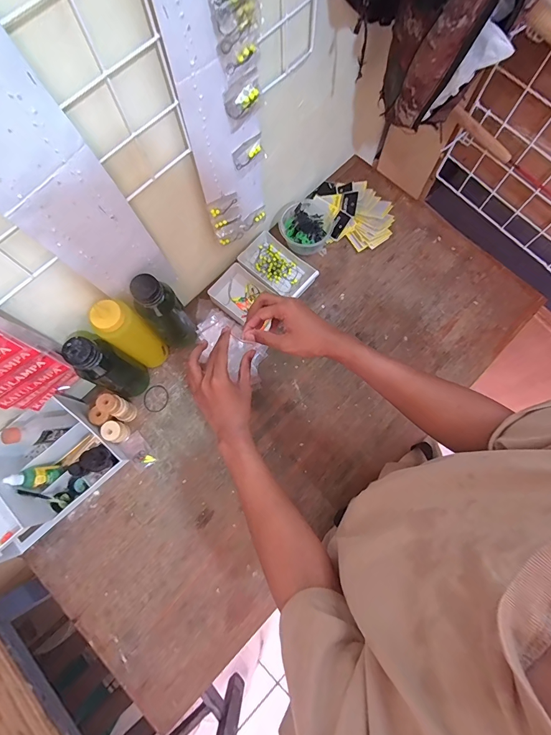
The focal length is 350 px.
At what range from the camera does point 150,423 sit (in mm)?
633

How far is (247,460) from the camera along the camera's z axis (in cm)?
45.5

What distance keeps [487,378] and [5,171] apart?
1128mm

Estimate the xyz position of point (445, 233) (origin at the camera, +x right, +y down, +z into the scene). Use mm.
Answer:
(349, -273, 722)

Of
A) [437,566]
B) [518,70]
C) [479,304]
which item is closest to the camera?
[437,566]

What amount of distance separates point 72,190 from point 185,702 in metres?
0.702

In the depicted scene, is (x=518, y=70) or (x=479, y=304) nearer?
(x=518, y=70)

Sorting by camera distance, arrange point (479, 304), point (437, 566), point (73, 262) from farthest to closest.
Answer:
point (479, 304) → point (73, 262) → point (437, 566)

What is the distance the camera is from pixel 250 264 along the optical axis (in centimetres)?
71.2

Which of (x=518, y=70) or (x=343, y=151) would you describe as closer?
(x=518, y=70)

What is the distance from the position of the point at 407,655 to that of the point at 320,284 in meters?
0.594

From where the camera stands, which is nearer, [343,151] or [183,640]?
[183,640]

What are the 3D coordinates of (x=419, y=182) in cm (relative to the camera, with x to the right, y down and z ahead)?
(34.4, -44.1, 84.7)

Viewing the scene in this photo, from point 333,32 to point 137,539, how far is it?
2.657ft

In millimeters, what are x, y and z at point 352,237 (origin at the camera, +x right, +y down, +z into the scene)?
(153, -259, 706)

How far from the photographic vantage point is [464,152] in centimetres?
66.9

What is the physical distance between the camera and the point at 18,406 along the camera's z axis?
19.86 inches

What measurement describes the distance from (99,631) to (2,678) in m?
0.125

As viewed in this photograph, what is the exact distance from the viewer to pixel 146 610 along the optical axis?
0.555 metres

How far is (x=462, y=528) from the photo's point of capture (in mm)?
271

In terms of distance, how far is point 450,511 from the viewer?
0.967 ft

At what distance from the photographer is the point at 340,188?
2.340 feet

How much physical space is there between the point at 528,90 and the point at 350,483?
2.213 ft
